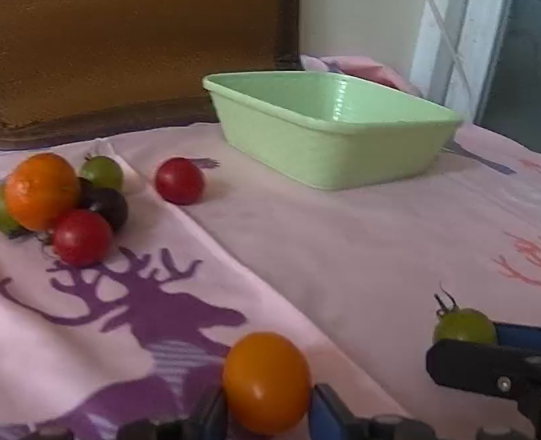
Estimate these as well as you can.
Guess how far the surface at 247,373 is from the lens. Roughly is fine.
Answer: Approx. 14 cm.
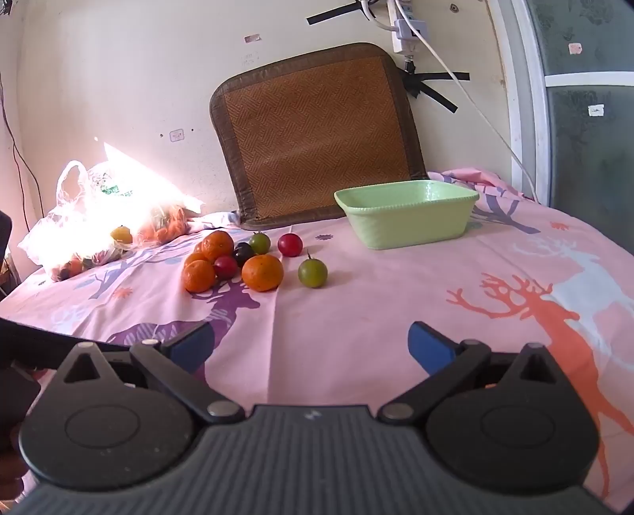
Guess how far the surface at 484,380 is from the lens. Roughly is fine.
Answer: Approx. 7 cm.
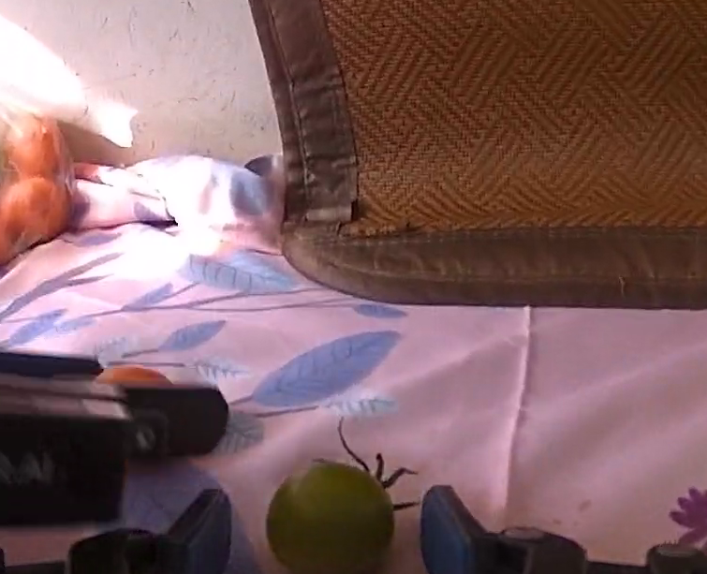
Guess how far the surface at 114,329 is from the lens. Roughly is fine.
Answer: Approx. 26 cm.
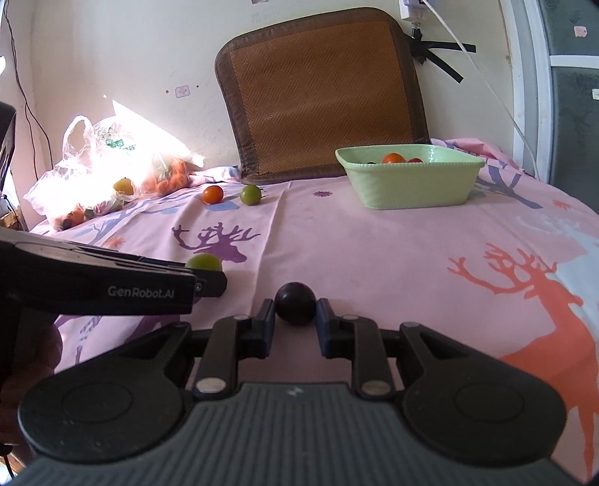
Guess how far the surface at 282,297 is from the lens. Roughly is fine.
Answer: Approx. 14 cm.
